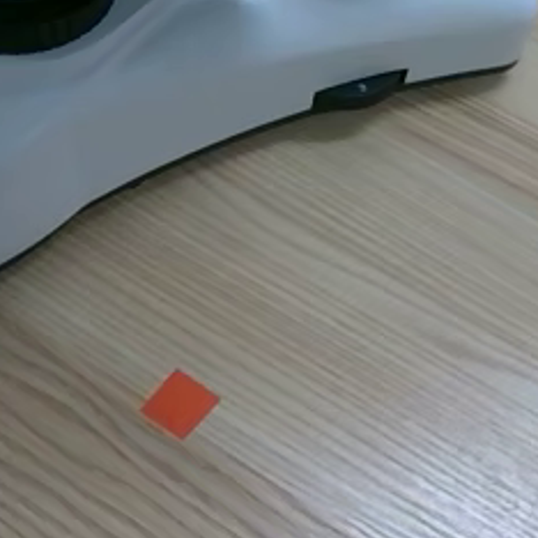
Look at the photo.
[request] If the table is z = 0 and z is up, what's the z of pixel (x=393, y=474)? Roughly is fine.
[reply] 0 centimetres
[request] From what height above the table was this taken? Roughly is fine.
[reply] 28 centimetres
